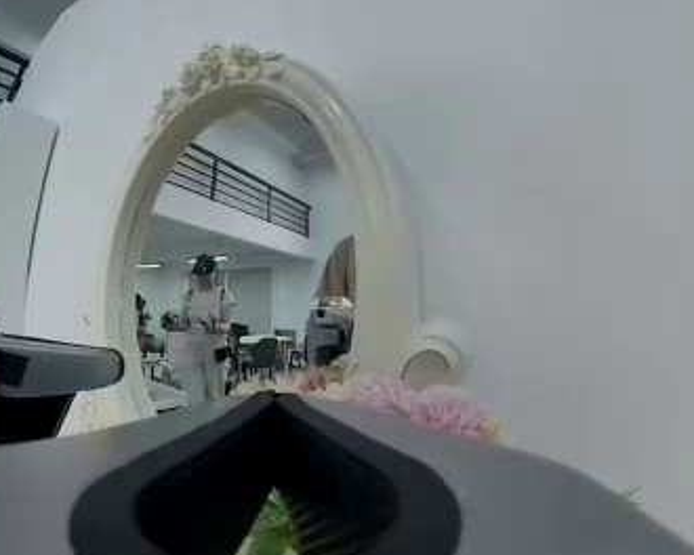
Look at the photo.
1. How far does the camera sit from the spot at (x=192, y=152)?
47.3 centimetres
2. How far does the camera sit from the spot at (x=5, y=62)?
150.3 centimetres
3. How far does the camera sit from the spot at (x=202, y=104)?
41.7 centimetres
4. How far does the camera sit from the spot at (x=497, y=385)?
27.6 centimetres
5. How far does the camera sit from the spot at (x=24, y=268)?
74.2 centimetres
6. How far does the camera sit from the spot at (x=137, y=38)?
62.7 centimetres
